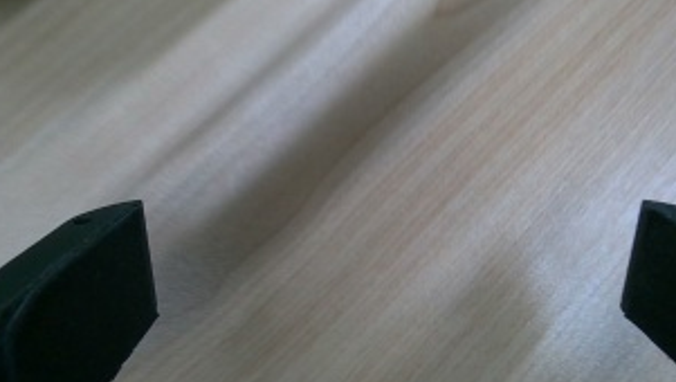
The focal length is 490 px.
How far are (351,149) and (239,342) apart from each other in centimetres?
5.5

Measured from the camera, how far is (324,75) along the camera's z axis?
0.434 feet

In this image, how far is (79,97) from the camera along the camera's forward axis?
5.18 inches

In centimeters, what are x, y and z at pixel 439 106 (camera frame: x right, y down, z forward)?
(2.7, -2.2, 13.0)

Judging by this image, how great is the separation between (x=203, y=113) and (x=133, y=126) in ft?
0.062

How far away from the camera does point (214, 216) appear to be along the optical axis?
123mm

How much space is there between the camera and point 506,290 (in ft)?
0.386

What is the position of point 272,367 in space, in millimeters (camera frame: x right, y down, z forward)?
(-15, 41, 114)

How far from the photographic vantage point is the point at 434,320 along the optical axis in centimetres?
11.6

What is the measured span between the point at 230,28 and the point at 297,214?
0.188 ft

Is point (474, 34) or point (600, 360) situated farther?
point (474, 34)

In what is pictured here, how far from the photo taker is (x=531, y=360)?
114mm

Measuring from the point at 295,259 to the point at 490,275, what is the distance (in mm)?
48

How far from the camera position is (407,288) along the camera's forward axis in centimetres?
11.8

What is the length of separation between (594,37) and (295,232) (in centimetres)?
9.9

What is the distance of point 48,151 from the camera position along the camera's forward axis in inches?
5.03

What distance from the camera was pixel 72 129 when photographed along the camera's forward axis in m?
0.129

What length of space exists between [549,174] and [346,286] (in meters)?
0.059

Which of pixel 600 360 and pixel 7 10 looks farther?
pixel 7 10

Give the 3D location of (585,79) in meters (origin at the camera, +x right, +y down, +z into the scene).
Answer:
(0.067, -0.030, 0.132)
